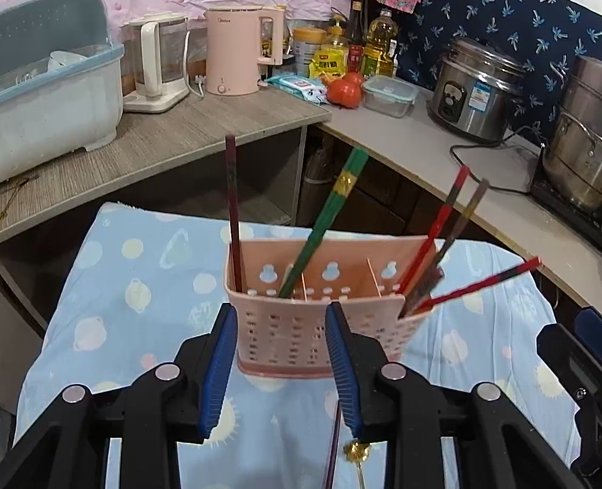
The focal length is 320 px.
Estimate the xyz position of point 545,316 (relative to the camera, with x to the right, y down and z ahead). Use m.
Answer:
(0.382, 0.117, 0.387)

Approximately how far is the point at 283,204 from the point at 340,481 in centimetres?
80.5

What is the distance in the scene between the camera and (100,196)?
1.512ft

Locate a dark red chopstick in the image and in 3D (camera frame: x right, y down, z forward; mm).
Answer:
(328, 479), at (30, 228, 251)

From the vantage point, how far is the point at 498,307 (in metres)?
0.403

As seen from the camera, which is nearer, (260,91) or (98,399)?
(98,399)

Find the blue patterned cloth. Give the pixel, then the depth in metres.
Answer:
(133, 305), 0.360 metres

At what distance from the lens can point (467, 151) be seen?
72.8 centimetres

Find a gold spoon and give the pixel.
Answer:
[363,488]

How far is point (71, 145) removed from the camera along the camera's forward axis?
1.514ft

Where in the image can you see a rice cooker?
[473,91]

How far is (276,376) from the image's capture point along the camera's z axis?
327 millimetres

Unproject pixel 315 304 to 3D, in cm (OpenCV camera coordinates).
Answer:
(1.1, 4.4, 23.2)

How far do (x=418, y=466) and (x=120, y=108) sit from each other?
2.140 ft

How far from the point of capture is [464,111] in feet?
2.376

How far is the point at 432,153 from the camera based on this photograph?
0.685 metres

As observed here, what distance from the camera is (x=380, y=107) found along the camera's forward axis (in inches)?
31.70

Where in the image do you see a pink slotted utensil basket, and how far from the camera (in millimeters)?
(316, 305), 234 millimeters

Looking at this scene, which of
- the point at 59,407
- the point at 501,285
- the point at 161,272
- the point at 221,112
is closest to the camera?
the point at 59,407

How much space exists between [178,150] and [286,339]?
0.410m

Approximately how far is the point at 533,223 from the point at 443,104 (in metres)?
0.416

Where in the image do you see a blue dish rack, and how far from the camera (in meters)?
(28, 95), 0.328 meters

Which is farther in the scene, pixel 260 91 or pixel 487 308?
pixel 260 91
